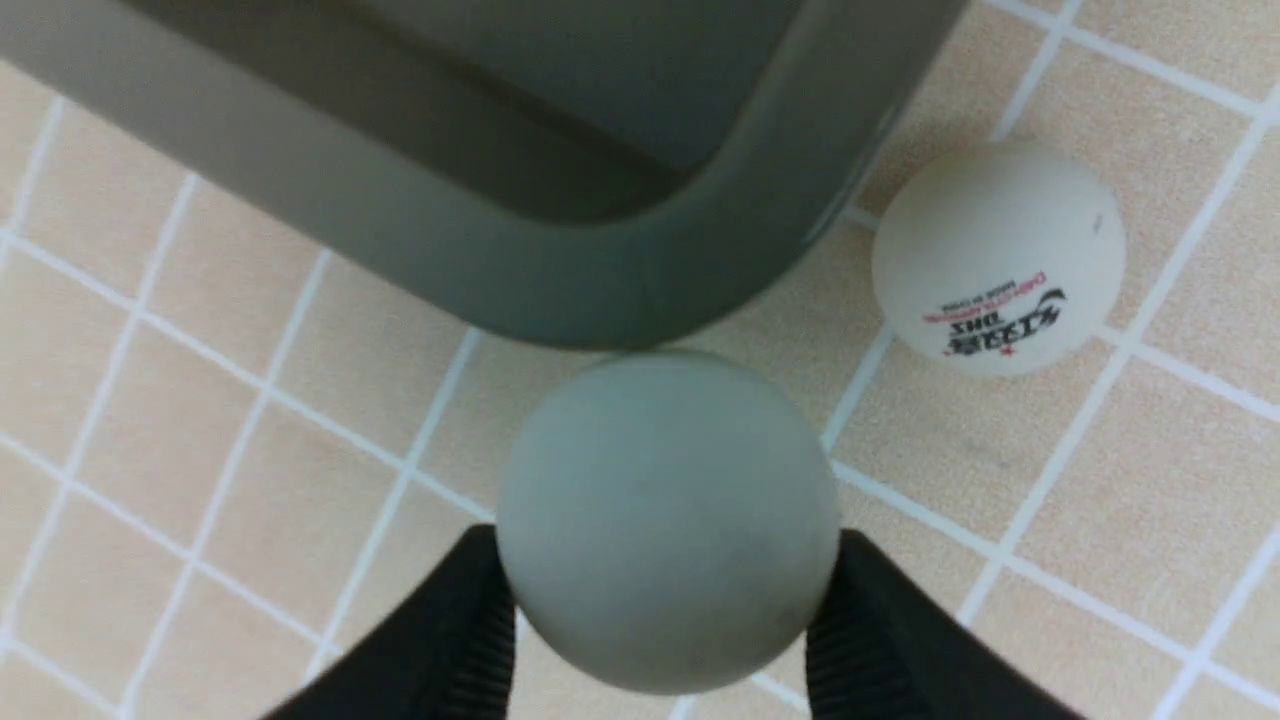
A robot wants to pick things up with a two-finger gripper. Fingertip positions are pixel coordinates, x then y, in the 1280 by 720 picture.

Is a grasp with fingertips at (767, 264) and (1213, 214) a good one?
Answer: Yes

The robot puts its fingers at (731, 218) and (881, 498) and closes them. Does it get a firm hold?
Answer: No

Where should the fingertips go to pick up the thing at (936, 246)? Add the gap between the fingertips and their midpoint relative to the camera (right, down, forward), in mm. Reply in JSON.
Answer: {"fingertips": [[900, 123], [1060, 416]], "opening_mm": 61, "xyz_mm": [62, -19, 168]}

